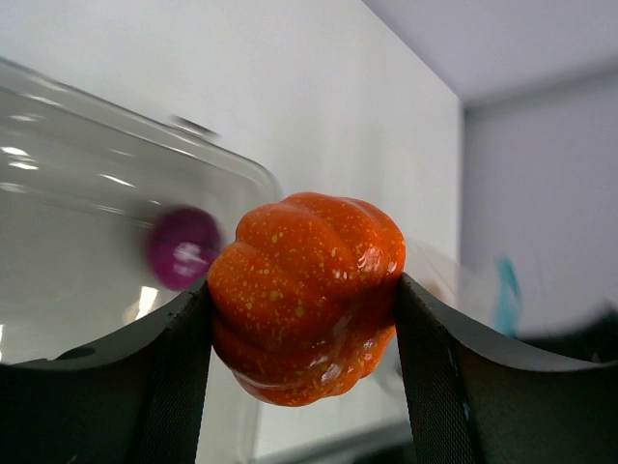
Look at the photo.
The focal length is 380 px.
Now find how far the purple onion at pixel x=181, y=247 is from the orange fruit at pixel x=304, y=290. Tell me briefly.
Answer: They're about 24.5 cm apart.
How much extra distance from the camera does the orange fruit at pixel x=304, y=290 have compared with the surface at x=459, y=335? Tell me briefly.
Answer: 2.4 cm farther.
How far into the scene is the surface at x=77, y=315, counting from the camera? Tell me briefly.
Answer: It's about 30.9 cm away.
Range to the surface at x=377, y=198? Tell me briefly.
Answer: Close to 61.0 cm.
